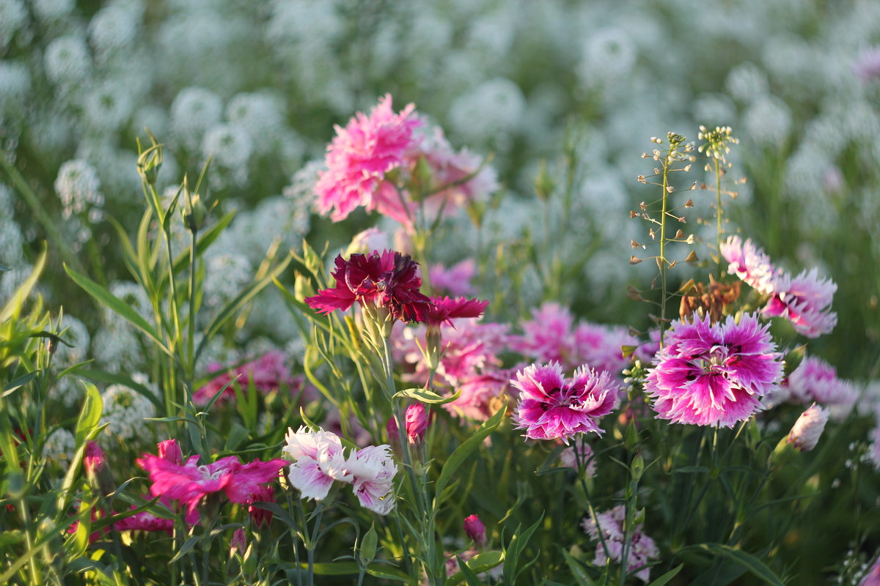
Operator: Edge to edge, how wide is the cluster of pink flowers near x=392, y=153? Roughly is fine.
Robot: Somewhere near 7 cm.
Operator: What's the span of the dark red carnation flower near x=375, y=286 along its longest direction? Roughly is fine.
Robot: I'd put the dark red carnation flower near x=375, y=286 at 4 cm.
Operator: Which one is farther, camera-wise: the cluster of pink flowers near x=392, y=153 or the dark red carnation flower near x=375, y=286?
Robot: I'd go with the cluster of pink flowers.
